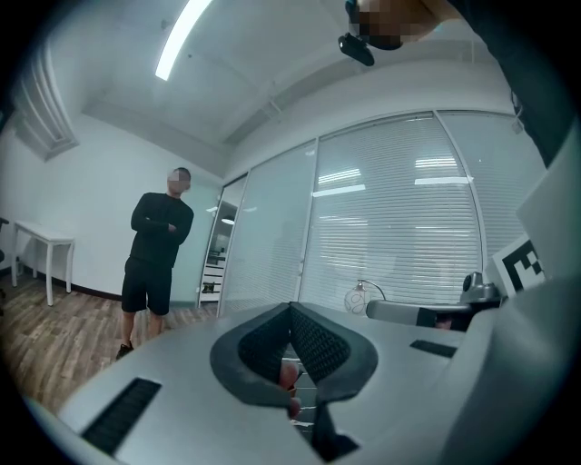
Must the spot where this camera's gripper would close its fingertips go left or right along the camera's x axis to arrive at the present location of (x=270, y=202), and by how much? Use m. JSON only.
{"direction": "left", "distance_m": 0.226}

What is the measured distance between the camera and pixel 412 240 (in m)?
0.615

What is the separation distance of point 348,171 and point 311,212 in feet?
1.406

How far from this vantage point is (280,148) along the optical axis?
1.549 metres

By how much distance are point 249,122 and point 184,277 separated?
3.148 m

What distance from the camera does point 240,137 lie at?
101.36 inches

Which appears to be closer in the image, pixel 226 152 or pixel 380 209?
pixel 380 209

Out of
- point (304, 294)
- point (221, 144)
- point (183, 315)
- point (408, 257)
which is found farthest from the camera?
point (221, 144)

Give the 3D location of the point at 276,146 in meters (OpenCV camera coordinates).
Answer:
(-0.189, -1.137, 1.615)

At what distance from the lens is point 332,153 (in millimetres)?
1080

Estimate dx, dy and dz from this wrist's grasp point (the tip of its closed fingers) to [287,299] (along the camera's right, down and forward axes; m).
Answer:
(-0.035, 0.453, 0.876)

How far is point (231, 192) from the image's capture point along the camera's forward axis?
2611mm

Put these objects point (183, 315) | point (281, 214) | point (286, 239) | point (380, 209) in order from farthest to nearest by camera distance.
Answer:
point (183, 315) → point (281, 214) → point (286, 239) → point (380, 209)

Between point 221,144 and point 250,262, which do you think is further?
point 221,144

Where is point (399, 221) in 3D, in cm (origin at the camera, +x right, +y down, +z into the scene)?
(63.9, -7.1, 67.8)

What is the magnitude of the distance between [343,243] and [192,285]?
259.8 centimetres

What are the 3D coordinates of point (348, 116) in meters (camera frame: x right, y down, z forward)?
(0.550, -1.122, 1.022)

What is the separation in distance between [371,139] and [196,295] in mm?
3317

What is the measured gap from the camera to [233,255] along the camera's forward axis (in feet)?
5.200

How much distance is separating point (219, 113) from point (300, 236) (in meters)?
2.940

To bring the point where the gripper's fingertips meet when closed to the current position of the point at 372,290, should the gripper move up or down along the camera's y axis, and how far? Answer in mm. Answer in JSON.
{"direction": "down", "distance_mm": 270}

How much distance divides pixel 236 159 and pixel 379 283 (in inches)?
115.61

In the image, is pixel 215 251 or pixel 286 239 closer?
pixel 286 239

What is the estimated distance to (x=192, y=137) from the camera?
2020 mm

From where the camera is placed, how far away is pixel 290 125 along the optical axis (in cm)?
156.0

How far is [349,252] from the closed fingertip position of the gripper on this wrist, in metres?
0.796

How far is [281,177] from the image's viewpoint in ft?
4.584
